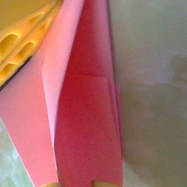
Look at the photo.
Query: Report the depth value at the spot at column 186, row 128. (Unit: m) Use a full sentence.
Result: In camera coordinates, the spot at column 186, row 128 has a depth of 0.073 meters.
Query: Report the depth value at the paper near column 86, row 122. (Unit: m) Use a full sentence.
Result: In camera coordinates, the paper near column 86, row 122 has a depth of 0.096 meters.
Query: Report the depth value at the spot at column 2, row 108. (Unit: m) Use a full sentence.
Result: In camera coordinates, the spot at column 2, row 108 has a depth of 0.157 meters.
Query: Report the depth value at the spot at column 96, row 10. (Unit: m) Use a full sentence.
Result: In camera coordinates, the spot at column 96, row 10 has a depth of 0.083 meters.
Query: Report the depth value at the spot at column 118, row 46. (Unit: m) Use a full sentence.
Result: In camera coordinates, the spot at column 118, row 46 has a depth of 0.083 meters.
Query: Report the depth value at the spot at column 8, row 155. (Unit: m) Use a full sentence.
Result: In camera coordinates, the spot at column 8, row 155 has a depth of 0.175 meters.
